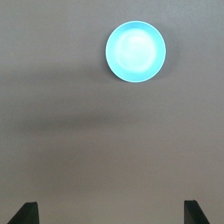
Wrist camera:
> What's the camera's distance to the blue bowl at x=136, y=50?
Close to 52.4 cm.
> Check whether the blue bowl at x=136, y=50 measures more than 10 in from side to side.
no
